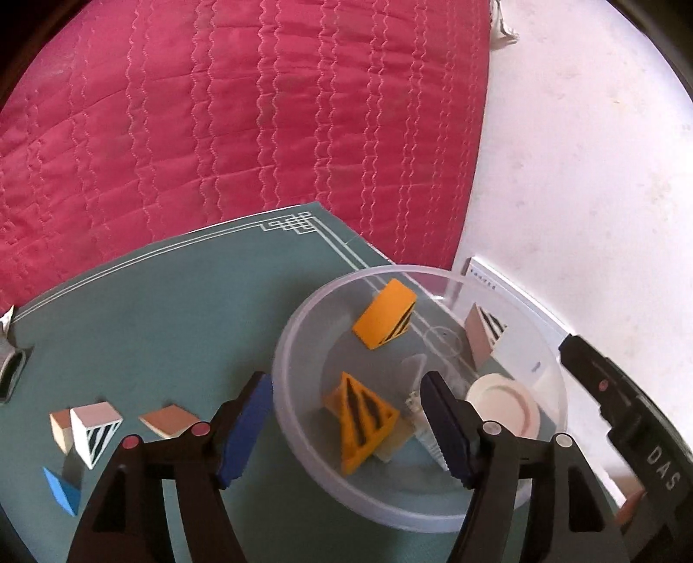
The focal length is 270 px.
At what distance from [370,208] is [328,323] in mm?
385

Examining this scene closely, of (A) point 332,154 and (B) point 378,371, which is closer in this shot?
(B) point 378,371

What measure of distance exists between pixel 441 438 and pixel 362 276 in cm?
17.4

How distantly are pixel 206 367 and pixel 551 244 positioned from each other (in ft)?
2.503

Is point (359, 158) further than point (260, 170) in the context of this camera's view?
Yes

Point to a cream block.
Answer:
[58, 426]

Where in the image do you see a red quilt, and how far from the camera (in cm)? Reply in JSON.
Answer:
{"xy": [260, 108], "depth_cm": 30.8}

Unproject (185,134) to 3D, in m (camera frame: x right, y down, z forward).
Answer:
(-0.235, -0.246, 0.273)

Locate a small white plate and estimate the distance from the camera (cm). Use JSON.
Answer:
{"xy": [504, 405], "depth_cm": 16.0}

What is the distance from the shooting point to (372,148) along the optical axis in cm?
45.0

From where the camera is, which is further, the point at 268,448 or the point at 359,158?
the point at 359,158

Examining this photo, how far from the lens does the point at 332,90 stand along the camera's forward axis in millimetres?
341

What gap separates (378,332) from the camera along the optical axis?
0.219 meters

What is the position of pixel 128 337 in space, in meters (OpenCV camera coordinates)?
(-0.220, 0.033, 0.200)

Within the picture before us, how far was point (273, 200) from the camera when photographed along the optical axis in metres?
0.421

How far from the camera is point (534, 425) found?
0.143 meters

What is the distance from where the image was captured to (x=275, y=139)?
355mm

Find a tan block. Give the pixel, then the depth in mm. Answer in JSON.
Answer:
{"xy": [169, 420], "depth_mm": 137}

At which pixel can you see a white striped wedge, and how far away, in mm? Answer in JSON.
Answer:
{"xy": [483, 333], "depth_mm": 204}

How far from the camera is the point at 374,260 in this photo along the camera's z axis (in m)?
0.320

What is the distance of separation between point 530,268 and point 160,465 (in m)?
0.816

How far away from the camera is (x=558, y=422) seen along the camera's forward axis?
0.133m

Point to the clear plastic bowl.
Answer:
(286, 346)
